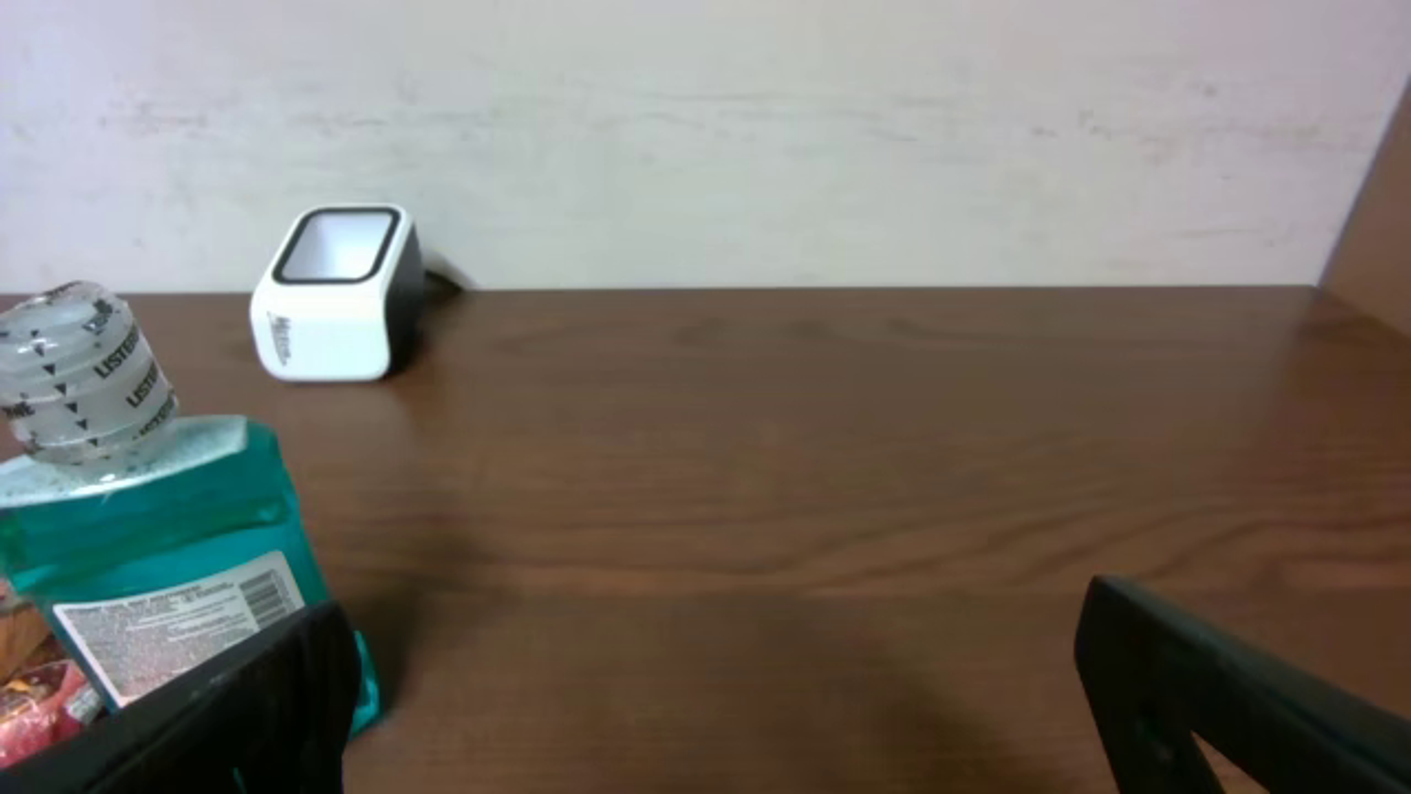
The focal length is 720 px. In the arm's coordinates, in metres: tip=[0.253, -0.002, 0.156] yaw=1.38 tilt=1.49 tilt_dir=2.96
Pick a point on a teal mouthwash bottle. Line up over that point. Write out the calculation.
Teal mouthwash bottle: pixel (155, 548)
Going straight down, the gripper lands: below the image
Error right in the image ≈ -0.144 m
Error up in the image ≈ 0.075 m
Image right, in the arm's axes = (cos(yaw), sin(yaw)) = (cos(1.38), sin(1.38)) = (0.190, 0.982)
Image up, in the arm's axes = (-sin(yaw), cos(yaw)) = (-0.982, 0.190)
Move = error right × image right + error up × image up = -0.144 × (0.190, 0.982) + 0.075 × (-0.982, 0.190) = (-0.101, -0.127) m
Target = tip + move = (0.253, -0.002) + (-0.101, -0.127) = (0.152, -0.129) m
Length of the move = √((-0.101)² + (-0.127)²) = 0.162 m
Lined up before moving (within 0.02 m)? 0.162 ≥ 0.02, so no
